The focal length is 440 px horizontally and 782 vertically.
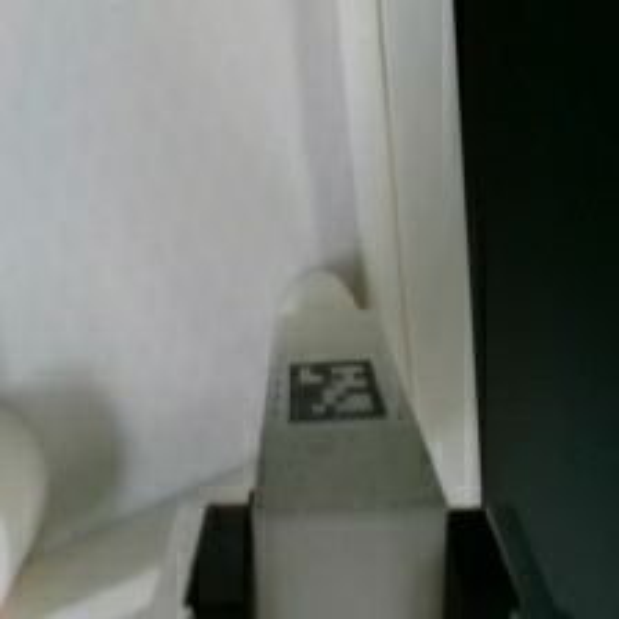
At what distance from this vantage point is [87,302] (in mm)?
149

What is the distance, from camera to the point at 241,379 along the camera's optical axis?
159mm

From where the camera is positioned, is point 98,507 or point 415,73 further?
point 98,507

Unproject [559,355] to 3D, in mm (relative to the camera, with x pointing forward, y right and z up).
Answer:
(174, 97, -11)

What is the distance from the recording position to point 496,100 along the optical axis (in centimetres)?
15.6

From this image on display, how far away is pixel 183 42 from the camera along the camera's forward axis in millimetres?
141

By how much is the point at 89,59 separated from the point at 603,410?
206 millimetres

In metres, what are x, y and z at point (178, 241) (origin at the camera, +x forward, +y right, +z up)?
(0.150, -0.047, 0.012)

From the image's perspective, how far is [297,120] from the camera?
149mm

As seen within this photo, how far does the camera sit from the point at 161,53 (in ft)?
0.462

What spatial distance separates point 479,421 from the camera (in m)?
0.173

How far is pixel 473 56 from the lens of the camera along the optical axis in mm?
153

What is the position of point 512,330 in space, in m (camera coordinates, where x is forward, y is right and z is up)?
(0.170, 0.077, -0.006)

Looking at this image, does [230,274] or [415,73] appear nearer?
[415,73]

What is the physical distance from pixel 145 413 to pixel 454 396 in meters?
0.107

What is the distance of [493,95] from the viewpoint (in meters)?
0.156

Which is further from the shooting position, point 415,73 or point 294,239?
point 294,239

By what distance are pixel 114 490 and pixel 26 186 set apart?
0.215 ft

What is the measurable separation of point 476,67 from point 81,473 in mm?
162

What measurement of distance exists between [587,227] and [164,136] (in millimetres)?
156

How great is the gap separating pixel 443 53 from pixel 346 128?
37 mm
